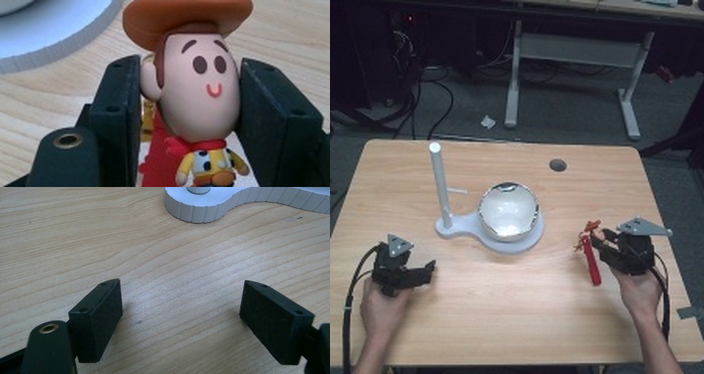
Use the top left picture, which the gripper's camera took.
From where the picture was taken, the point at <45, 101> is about 8.4 inches away.
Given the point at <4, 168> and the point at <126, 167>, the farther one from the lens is the point at <4, 168>.
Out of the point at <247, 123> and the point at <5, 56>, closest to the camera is the point at <247, 123>.
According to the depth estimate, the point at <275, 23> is 9.8 inches from the camera.
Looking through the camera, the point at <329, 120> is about 8.1 inches away.
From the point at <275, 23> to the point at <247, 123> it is 7.1 inches.
